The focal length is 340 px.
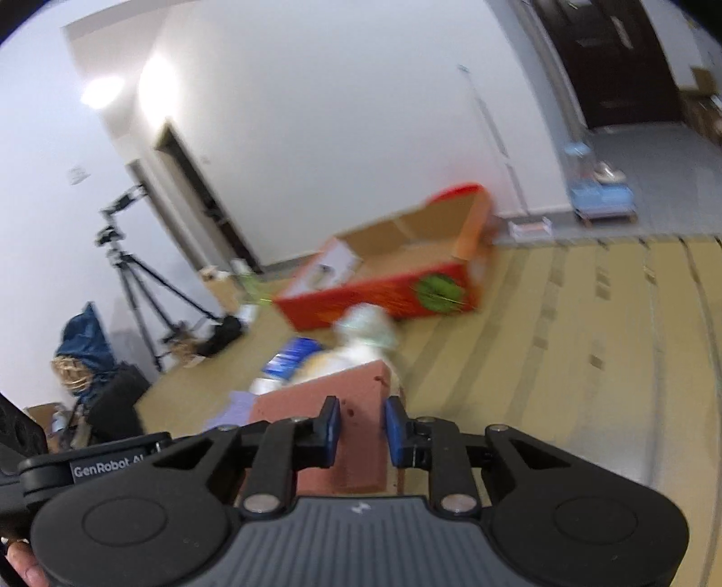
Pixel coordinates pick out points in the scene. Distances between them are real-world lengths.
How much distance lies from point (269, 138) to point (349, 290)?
216.9cm

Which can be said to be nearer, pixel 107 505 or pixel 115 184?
pixel 107 505

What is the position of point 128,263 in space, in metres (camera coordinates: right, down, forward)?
(-0.907, -0.240, 1.065)

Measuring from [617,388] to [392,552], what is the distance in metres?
0.25

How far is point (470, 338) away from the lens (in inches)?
13.39

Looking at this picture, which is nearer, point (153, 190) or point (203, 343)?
point (203, 343)

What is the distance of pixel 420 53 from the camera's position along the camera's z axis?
1.14 m

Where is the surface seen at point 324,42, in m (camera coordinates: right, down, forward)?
(-0.199, -1.504, 1.303)

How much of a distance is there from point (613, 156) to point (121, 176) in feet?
10.62

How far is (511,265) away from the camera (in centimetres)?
40.4

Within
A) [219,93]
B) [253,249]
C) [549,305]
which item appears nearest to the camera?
[549,305]

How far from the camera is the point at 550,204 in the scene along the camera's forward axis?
1.32m

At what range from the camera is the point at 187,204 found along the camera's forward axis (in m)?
3.58

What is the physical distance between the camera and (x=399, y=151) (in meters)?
1.61

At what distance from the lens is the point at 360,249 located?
0.68 meters

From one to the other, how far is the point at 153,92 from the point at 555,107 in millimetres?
3584

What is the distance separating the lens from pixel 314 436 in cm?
9.7

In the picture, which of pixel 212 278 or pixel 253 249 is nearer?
pixel 212 278

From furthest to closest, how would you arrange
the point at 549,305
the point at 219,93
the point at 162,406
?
the point at 219,93, the point at 162,406, the point at 549,305

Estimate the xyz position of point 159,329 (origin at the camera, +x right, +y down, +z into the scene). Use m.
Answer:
(-0.944, 0.017, 1.369)

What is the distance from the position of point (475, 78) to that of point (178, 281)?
5.418ft

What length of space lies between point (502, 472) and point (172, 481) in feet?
0.24

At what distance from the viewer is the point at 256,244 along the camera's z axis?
321.2cm
